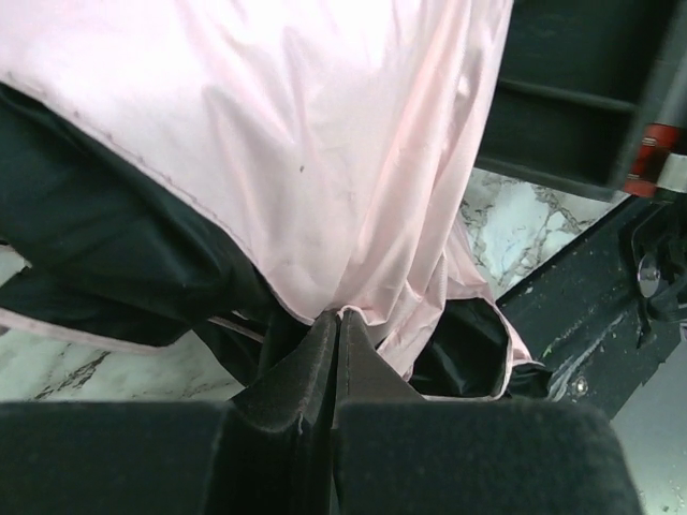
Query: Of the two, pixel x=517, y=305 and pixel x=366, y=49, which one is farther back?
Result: Pixel x=517, y=305
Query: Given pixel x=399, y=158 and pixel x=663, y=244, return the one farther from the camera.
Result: Pixel x=663, y=244
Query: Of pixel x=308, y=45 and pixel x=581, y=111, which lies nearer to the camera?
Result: Pixel x=308, y=45
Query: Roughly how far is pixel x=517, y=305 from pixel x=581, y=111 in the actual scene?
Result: Approximately 14.3 cm
